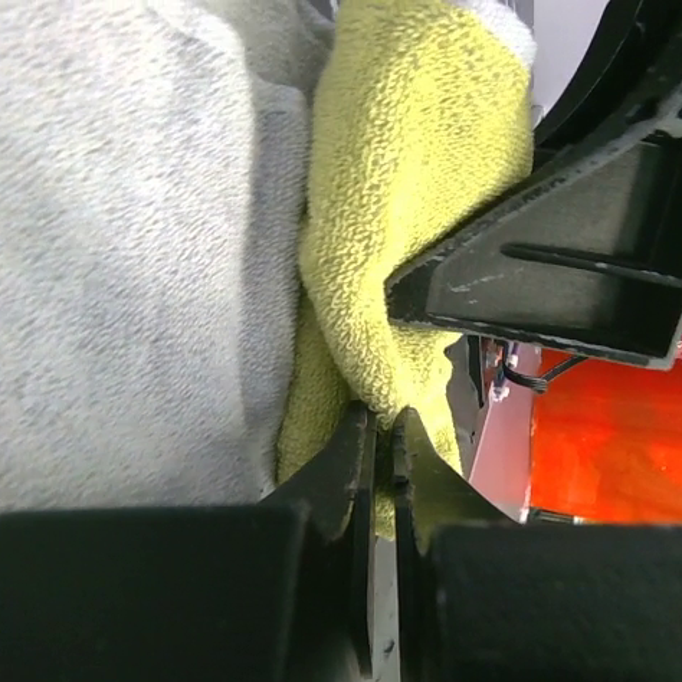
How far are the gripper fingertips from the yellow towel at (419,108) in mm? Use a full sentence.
The yellow towel sits 77 mm from the gripper's fingertips.

